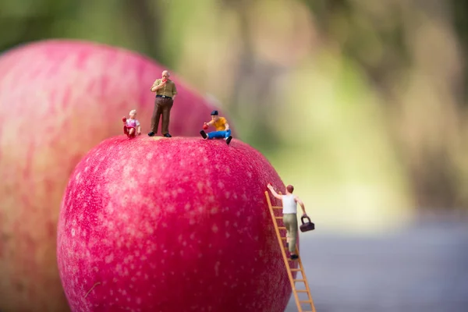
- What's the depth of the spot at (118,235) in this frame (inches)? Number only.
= 10.4
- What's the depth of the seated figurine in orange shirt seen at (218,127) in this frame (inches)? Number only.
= 11.3
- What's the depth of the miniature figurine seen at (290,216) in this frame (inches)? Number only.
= 10.5
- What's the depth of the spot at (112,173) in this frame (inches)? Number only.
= 10.7
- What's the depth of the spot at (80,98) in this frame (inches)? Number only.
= 12.8
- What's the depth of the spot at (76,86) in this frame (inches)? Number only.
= 12.9
